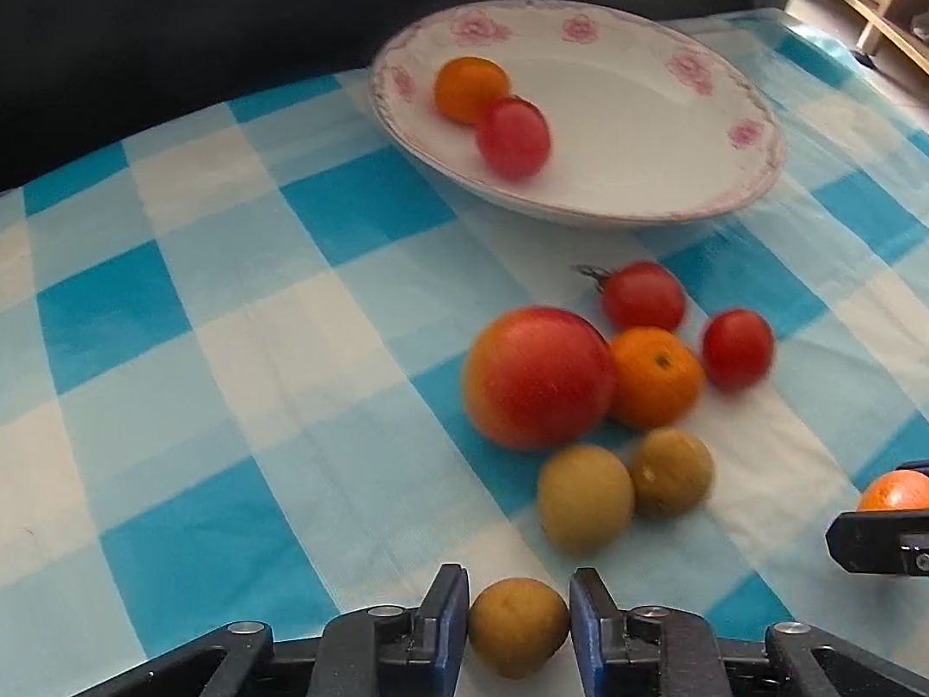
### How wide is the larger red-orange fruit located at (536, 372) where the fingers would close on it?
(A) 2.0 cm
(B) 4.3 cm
B

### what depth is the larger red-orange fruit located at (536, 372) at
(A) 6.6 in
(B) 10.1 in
A

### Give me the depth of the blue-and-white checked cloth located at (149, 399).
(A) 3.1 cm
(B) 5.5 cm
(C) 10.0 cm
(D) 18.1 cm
D

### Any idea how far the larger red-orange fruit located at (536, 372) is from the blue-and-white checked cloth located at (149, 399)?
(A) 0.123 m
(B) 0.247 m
A

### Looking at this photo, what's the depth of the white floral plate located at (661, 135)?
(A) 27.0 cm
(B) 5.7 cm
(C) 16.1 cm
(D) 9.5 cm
A

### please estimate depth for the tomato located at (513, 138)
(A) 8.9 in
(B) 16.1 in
A

